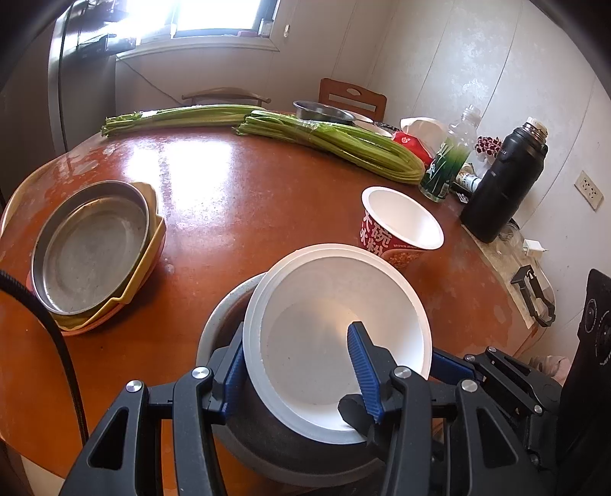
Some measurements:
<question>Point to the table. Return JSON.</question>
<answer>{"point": [237, 213]}</answer>
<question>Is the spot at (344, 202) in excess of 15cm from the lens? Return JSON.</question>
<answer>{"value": true}</answer>
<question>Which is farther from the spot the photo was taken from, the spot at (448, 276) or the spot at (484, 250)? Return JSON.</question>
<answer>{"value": "spot at (484, 250)"}</answer>
